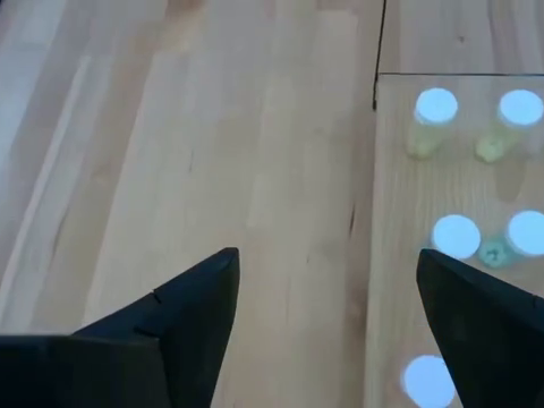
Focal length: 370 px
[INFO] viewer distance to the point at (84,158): 40.8 cm
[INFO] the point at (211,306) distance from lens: 8.3 cm
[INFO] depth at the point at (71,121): 42.9 cm
